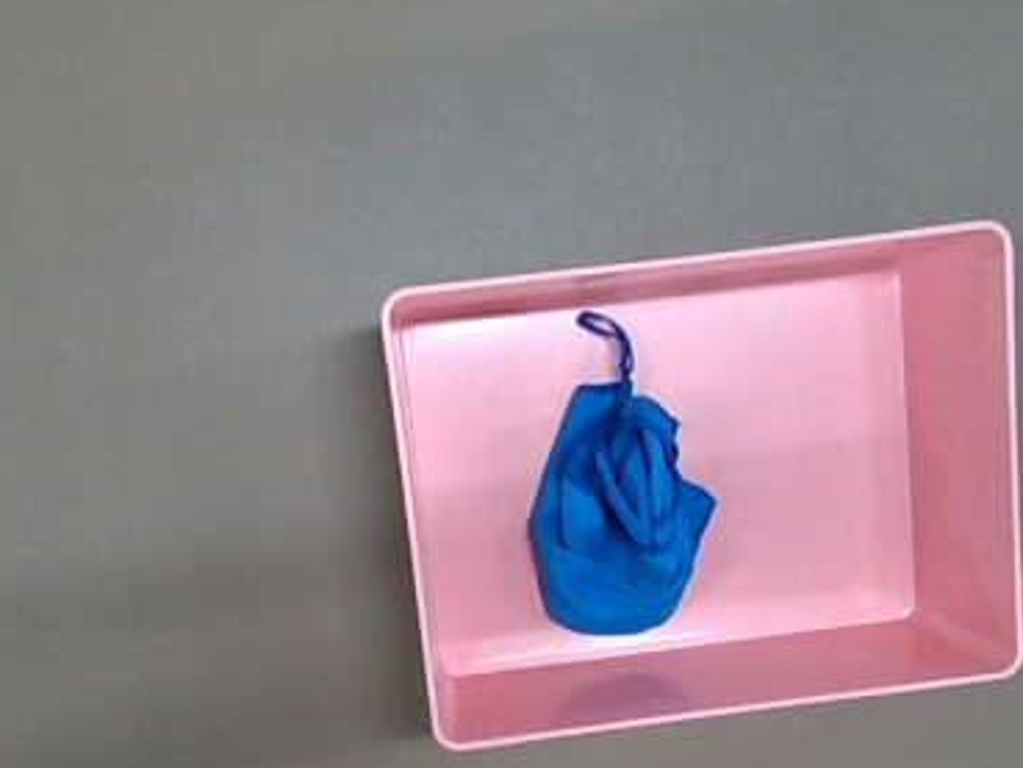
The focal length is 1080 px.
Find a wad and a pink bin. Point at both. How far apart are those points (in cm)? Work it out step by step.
Wad: pixel (619, 517), depth ≈ 62.1 cm
Pink bin: pixel (957, 458), depth ≈ 60.3 cm
Difference across the image ≈ 19.1 cm
Depth difference = 62.1 - 60.3 = 1.8 cm
Distance = √(difference across the image² + depth difference²) = √(19.1² + 1.8²) = 19.2 cm
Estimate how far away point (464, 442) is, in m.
0.644
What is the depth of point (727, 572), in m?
0.663
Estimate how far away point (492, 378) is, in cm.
63.7
